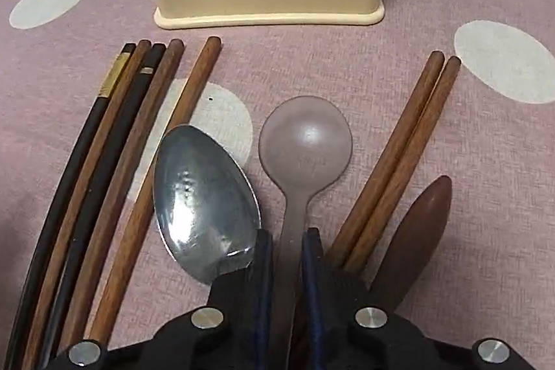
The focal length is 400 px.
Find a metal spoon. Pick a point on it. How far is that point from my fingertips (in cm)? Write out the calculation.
Where the fingertips would meet: pixel (289, 250), depth: about 12.9 cm
Metal spoon: pixel (204, 203), depth: about 12.3 cm
Ahead = object depth - fingertip depth = 12.3 - 12.9 = -0.6 cm
Right of the fingertips: about -2.7 cm
Down from the fingertips: about -1.7 cm
Total distance = sqrt(ahead^2 + right^2 + down^2) = sqrt((-0.6)^2 + (-2.7)^2 + (-1.7)^2) = 3.2 cm
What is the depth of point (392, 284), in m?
0.119
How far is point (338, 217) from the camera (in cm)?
14.2
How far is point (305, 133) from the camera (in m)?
0.158
